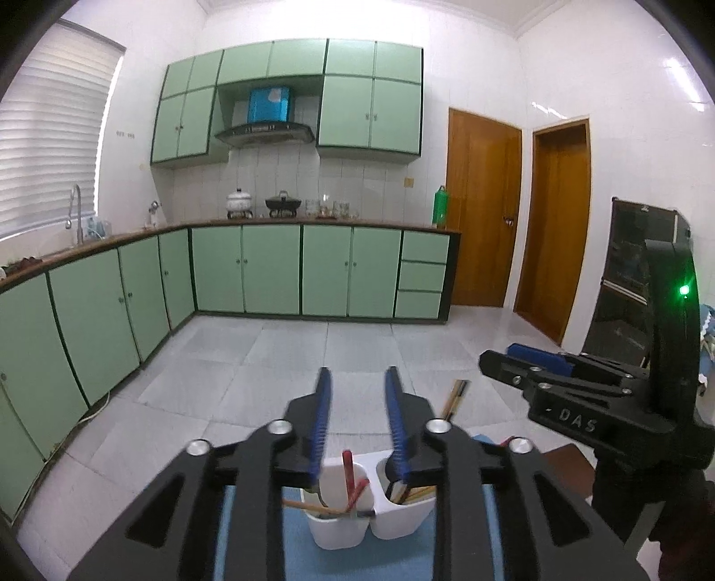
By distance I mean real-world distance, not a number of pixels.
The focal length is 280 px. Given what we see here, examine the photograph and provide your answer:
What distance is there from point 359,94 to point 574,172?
189.2 centimetres

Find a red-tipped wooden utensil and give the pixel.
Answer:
[347, 465]

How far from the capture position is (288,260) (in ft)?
6.267

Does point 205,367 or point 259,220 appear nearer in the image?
point 205,367

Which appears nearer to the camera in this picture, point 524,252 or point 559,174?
point 559,174

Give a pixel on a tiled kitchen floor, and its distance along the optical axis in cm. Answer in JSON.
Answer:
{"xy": [312, 357], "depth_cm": 159.7}

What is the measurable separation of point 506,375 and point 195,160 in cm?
254.3

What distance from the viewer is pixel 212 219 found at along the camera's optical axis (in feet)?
6.983

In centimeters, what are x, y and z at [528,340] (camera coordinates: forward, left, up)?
(193.9, -143.3, -30.4)

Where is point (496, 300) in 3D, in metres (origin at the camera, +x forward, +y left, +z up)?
(2.675, -1.504, 0.042)

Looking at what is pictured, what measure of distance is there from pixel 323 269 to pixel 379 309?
51.6cm

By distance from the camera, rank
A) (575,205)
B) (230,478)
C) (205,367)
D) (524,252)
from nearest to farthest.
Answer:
(230,478) → (205,367) → (575,205) → (524,252)

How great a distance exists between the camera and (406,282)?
2.009 metres

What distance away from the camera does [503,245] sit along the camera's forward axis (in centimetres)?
246.5

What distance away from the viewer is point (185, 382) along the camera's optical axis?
47.26 inches

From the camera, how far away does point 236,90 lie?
1.588 m

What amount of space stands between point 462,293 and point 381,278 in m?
1.087

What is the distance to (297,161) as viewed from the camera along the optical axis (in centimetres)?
210.3

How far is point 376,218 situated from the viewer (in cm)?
232.3

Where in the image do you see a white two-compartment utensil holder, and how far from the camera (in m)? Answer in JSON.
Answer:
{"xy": [393, 523], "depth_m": 0.230}
